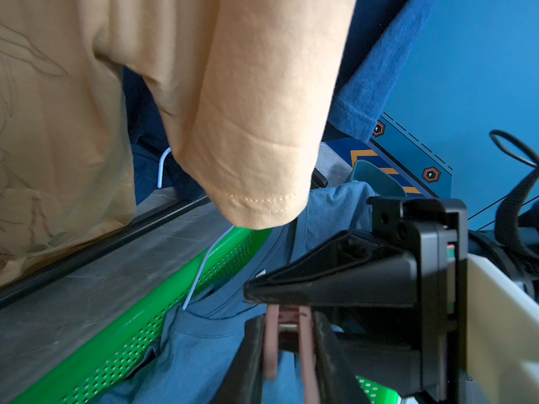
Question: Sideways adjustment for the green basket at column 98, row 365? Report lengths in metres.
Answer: Left by 0.157 m

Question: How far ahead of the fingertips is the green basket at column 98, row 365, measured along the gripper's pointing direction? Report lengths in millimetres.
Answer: 45 mm

